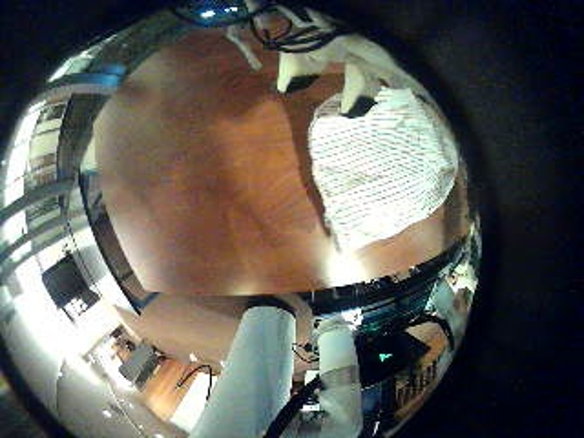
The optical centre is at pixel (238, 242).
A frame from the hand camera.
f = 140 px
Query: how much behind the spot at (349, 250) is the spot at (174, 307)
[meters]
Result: 1.661m
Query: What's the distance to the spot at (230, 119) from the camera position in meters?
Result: 0.139m
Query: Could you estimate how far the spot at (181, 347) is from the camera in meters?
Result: 2.603m
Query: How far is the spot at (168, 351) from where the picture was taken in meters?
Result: 3.246m
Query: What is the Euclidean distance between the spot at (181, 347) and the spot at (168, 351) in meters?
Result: 1.364m
